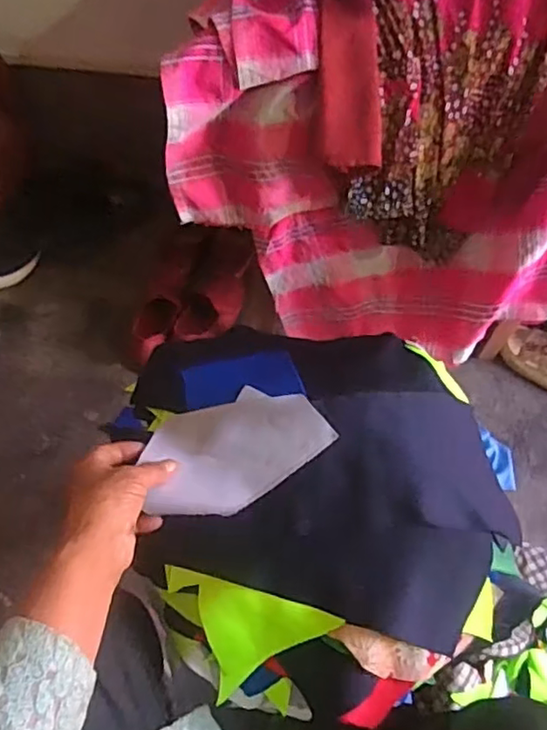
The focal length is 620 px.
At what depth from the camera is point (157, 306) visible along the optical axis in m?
1.142

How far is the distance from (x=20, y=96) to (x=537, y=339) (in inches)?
42.23

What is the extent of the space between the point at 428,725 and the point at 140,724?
26.1cm

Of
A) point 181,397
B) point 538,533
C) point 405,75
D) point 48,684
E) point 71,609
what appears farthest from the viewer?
point 538,533

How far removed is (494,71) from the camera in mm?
754

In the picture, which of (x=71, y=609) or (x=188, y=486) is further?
(x=188, y=486)

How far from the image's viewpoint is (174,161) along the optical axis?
2.673 ft

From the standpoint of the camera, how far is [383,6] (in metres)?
0.739

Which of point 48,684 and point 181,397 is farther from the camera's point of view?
point 181,397

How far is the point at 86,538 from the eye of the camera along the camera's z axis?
0.404 metres

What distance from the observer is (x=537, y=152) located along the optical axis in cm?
77.5

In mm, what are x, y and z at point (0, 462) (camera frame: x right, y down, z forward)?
(-447, 161, 1001)

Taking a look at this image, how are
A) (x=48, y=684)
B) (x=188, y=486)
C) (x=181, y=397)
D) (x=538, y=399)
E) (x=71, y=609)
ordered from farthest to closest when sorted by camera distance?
(x=538, y=399) → (x=181, y=397) → (x=188, y=486) → (x=71, y=609) → (x=48, y=684)

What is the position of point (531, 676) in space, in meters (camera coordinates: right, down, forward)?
(0.340, 0.410, 0.801)

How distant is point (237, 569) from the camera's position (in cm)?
48.8

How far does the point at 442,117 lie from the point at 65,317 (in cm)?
72.5

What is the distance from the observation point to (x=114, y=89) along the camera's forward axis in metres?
1.214

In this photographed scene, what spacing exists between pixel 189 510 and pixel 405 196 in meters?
0.521

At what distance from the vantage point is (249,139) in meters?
0.792

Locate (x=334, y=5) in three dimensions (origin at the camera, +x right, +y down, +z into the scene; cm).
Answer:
(6.8, -40.2, 72.5)

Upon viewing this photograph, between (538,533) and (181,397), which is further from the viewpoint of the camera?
(538,533)

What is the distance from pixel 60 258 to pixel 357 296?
0.605 m

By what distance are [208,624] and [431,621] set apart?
0.180m
